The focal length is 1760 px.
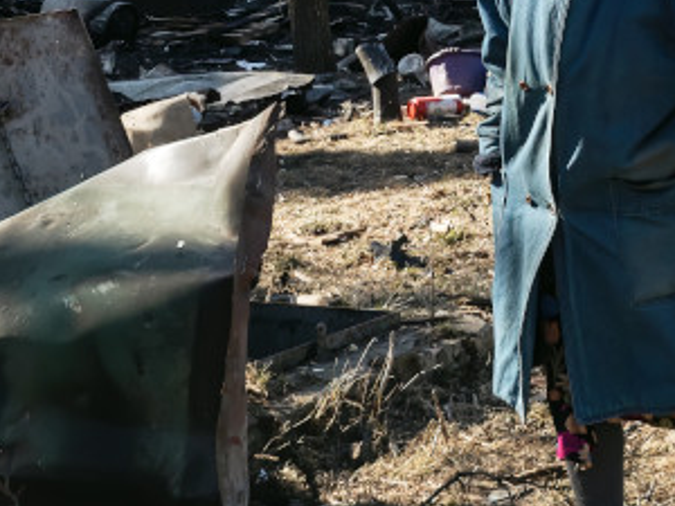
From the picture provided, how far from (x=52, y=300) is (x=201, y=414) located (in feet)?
1.33

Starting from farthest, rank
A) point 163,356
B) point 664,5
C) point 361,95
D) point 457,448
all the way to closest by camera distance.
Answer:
1. point 361,95
2. point 457,448
3. point 163,356
4. point 664,5

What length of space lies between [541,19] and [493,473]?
4.63ft

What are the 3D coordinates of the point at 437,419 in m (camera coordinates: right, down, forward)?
(0.26, 0.42, 4.51)

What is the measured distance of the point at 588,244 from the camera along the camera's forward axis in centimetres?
303

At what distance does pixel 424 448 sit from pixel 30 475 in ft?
3.50

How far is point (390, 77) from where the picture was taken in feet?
32.6

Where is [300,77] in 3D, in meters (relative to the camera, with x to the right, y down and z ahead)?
(-0.22, -1.04, 10.49)

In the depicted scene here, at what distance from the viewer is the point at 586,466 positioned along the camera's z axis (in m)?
3.27

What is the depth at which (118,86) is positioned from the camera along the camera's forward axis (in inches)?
399

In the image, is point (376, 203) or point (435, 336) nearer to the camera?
point (435, 336)

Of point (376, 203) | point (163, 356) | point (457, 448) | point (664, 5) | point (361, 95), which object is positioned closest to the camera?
point (664, 5)

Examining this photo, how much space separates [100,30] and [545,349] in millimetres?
10738

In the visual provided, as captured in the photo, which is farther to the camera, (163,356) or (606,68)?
(163,356)

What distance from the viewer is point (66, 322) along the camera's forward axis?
3.68 meters

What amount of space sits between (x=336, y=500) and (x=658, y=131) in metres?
1.43

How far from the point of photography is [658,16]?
2.99m

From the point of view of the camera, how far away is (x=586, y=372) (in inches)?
120

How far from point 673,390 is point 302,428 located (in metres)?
1.52

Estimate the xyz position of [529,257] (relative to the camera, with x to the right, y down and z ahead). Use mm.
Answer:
(338, 8, 3092)

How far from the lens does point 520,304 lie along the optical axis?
3129mm

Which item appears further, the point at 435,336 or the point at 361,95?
the point at 361,95

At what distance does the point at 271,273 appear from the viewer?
630cm
